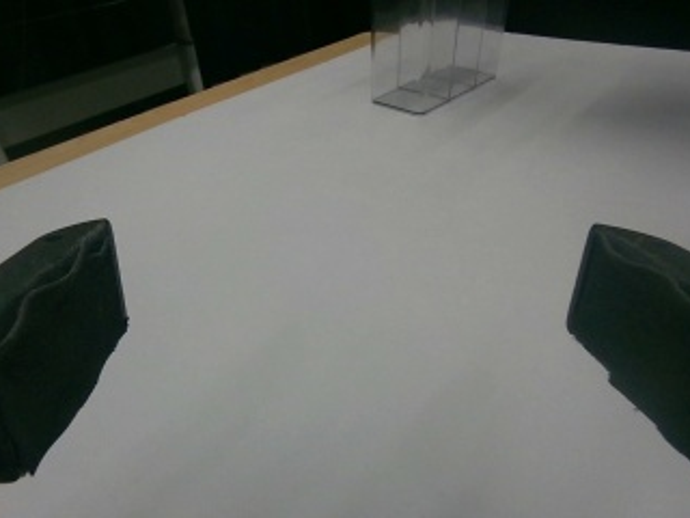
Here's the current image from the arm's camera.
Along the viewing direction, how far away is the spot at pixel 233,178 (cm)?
Roughly 33.9 cm

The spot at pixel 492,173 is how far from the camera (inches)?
Roughly 13.0 in

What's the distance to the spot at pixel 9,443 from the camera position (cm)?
Roughly 6.1 cm

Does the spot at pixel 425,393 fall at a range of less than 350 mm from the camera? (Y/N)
Y

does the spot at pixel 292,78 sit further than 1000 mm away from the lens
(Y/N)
N

